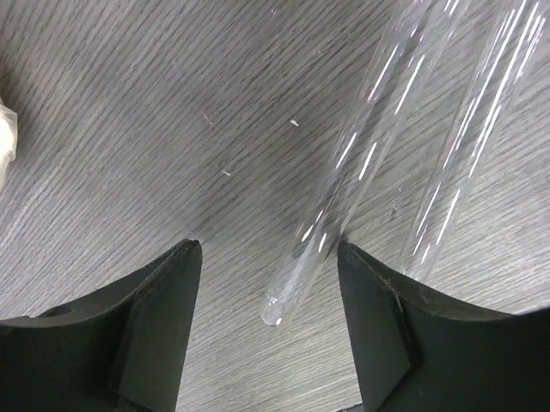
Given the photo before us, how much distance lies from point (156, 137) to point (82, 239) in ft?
0.24

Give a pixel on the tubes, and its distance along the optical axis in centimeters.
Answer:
(361,154), 12.7 centimeters

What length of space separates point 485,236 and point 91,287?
19.6 cm

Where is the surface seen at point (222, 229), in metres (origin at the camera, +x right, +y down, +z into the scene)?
(-0.024, 0.010, 0.152)

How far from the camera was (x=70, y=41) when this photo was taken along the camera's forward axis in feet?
0.38

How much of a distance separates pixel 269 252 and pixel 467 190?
0.285 ft

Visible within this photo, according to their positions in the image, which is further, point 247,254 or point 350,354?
point 350,354

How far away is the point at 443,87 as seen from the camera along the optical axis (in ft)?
0.36

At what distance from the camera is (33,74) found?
0.402 ft

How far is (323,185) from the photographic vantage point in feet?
0.44

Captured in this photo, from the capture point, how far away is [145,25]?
0.11m

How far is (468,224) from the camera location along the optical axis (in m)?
0.14

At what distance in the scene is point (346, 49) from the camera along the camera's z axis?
0.354ft

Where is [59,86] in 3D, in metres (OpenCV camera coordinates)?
(-0.080, -0.045, 0.124)

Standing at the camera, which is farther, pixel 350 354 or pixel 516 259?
pixel 350 354

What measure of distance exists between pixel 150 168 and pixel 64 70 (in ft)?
0.15

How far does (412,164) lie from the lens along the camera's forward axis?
4.99 inches
